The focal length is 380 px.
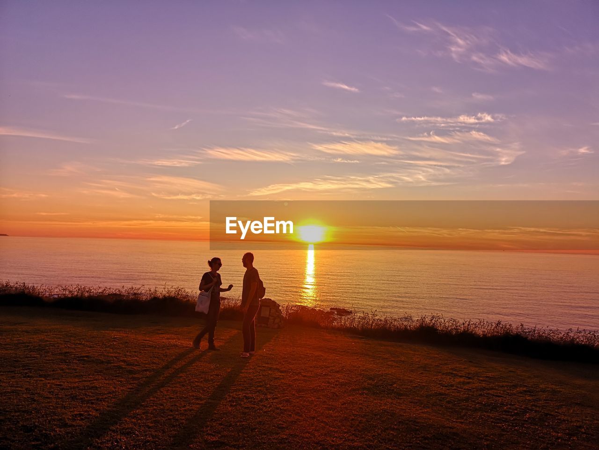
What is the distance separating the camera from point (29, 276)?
64.2 meters

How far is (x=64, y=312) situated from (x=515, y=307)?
50.5 meters

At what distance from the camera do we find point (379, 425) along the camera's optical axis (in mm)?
6668

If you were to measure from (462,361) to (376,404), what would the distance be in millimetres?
5648

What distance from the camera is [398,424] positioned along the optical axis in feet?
22.1

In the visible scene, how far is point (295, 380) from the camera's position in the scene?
8617 millimetres

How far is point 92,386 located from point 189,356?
9.06ft

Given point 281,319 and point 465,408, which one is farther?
point 281,319

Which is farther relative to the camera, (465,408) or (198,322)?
(198,322)

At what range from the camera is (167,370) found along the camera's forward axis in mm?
8852

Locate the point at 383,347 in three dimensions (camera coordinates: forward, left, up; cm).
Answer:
(1306, -290, -420)

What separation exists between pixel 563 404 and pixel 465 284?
71.6m

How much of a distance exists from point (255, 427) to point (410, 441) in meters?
2.53

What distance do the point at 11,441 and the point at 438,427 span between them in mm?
6761

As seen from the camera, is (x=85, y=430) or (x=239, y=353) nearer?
(x=85, y=430)

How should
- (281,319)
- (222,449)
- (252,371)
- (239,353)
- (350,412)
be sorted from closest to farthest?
(222,449) → (350,412) → (252,371) → (239,353) → (281,319)

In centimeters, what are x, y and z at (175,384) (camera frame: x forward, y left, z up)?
(794, 259, -333)

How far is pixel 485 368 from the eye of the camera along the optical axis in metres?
11.2

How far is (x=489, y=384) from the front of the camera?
375 inches

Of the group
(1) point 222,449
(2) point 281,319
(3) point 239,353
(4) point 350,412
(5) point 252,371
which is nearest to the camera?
(1) point 222,449

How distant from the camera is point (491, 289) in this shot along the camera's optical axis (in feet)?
222

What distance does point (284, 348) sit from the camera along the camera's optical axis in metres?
11.6

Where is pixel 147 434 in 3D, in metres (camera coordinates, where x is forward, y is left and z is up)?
(5.91, 2.36, -3.26)
